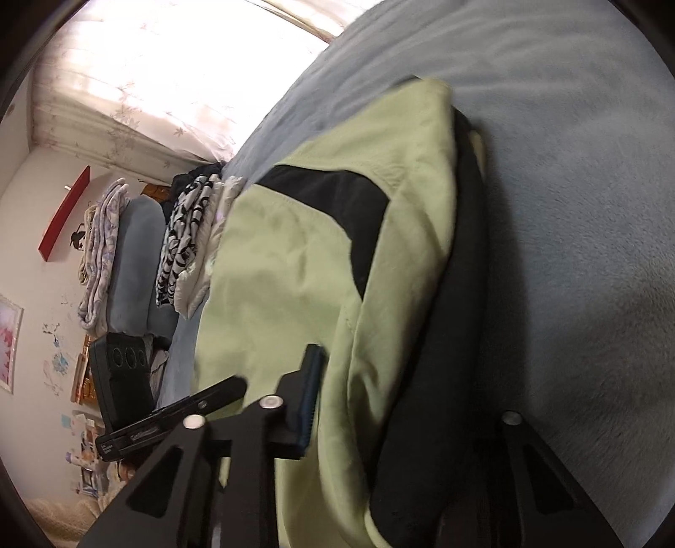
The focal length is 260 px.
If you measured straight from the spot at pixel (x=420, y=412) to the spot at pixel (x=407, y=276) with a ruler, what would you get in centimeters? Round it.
5
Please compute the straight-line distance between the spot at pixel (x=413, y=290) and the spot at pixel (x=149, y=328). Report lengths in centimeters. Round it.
140
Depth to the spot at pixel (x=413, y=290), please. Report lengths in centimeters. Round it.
9
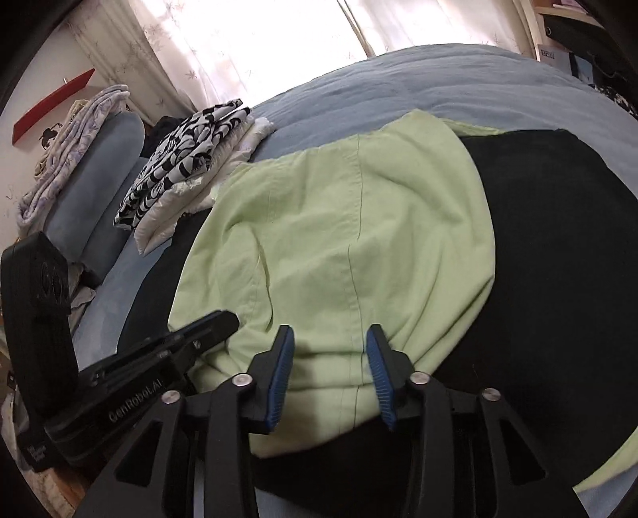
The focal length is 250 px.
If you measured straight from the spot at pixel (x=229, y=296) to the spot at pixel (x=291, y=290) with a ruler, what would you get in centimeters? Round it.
7
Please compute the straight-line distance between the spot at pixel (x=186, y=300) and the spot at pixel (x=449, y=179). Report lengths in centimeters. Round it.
26
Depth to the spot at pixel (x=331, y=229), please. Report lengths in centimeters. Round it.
19
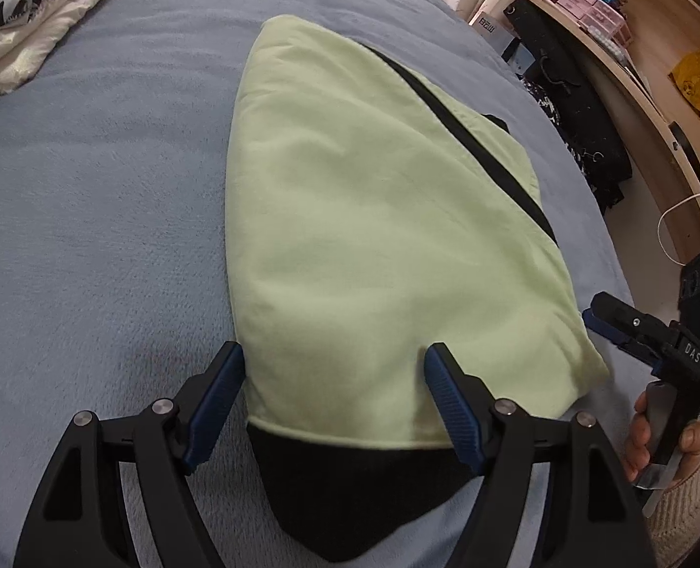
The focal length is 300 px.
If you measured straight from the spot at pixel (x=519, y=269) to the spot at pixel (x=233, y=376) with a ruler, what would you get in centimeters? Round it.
21
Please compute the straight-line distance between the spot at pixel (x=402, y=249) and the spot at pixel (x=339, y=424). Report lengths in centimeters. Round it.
10
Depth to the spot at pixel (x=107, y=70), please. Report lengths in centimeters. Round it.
17
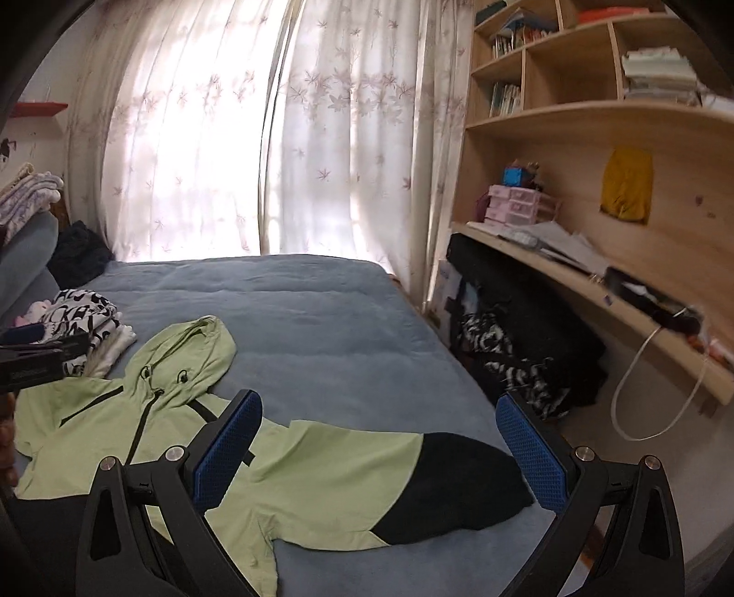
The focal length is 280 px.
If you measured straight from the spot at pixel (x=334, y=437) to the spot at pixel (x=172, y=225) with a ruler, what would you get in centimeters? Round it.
169
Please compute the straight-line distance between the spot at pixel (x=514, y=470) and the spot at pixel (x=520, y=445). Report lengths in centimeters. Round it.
55
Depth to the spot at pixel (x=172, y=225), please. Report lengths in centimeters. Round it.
140
